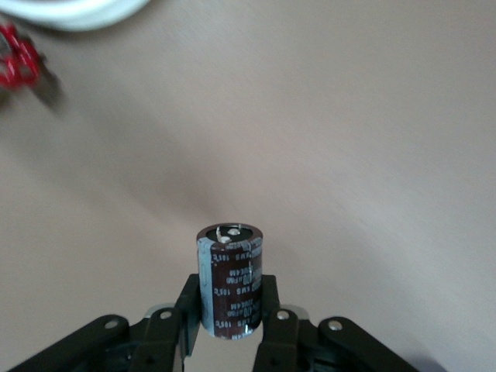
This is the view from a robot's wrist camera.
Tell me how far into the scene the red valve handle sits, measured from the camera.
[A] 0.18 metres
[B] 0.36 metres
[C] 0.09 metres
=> [A] 0.18 metres
